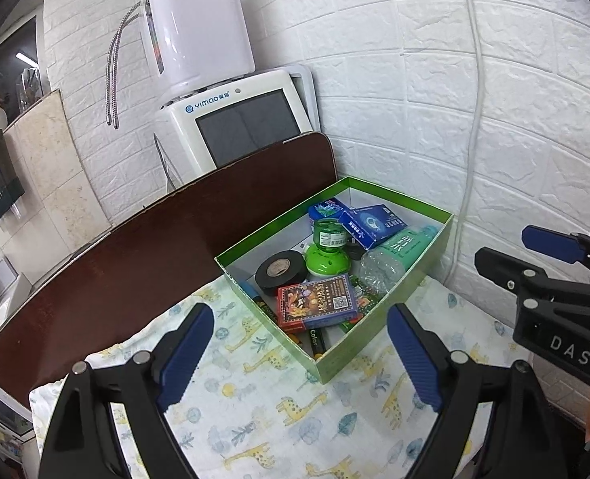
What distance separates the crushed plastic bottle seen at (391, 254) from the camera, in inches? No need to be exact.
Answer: 10
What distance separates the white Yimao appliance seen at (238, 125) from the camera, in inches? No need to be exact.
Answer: 13
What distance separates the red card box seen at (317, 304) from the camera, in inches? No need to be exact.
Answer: 11
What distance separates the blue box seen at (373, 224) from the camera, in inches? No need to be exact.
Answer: 12
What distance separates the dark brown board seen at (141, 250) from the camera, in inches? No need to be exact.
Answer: 11
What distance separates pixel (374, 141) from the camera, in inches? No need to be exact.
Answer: 14
